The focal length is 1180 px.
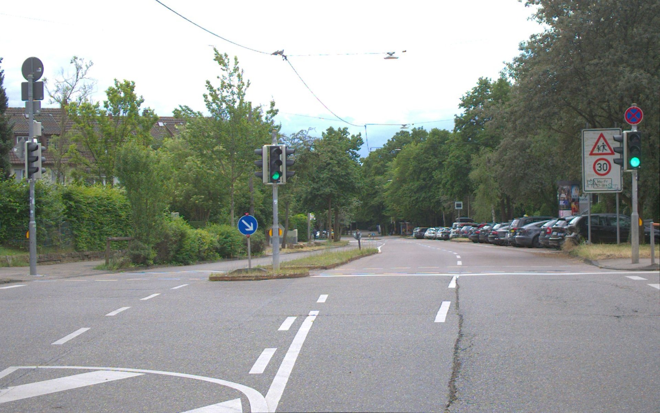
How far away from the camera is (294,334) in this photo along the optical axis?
12.5m

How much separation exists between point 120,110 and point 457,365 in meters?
58.4

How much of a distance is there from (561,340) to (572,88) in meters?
27.1

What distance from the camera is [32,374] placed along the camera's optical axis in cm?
990

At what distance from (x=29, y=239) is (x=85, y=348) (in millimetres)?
24654

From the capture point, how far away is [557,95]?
37.0 meters

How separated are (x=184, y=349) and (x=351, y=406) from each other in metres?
3.61

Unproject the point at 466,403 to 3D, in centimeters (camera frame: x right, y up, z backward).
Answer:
(99, -143, -839)

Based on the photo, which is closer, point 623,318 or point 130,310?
point 623,318

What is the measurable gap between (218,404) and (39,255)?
88.7ft

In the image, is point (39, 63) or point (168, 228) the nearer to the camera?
point (39, 63)

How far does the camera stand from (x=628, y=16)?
34692 mm

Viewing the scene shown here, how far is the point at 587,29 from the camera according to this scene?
3499 cm

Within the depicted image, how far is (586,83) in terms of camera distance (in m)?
36.0

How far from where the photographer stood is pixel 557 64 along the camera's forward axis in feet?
121

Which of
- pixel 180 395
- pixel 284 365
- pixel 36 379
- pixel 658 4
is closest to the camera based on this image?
pixel 180 395

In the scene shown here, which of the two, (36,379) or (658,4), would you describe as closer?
(36,379)

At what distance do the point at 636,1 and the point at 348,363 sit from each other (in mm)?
27028

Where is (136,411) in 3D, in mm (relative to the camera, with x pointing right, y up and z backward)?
(-1335, -1448, -8206)

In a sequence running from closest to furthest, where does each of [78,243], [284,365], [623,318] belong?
[284,365] < [623,318] < [78,243]

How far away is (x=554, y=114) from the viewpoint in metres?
36.3

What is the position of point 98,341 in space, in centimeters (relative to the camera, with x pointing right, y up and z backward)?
(-238, -143, -1221)

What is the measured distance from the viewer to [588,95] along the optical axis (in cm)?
3744
